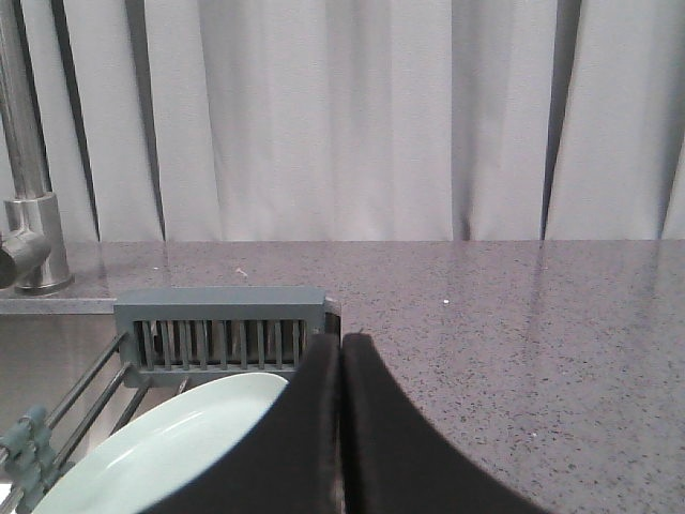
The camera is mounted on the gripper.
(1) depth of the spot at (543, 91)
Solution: 56.8 cm.
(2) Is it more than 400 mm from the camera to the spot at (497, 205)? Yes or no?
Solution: Yes.
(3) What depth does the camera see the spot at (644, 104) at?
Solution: 57.3 cm.
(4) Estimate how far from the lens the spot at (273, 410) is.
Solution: 8.2 cm.
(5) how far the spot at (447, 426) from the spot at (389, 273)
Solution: 26.0 cm.
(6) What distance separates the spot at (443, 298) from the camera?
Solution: 50.0 cm.
